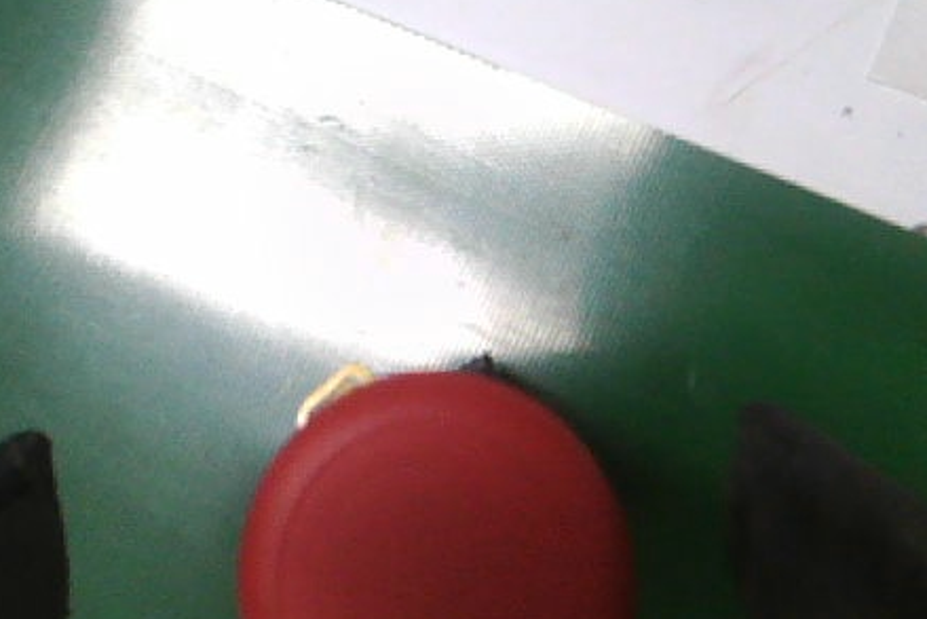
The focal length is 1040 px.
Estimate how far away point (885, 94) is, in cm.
24.3
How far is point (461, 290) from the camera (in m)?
0.177
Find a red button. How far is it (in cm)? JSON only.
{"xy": [440, 579], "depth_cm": 11.8}
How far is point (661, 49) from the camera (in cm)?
25.2
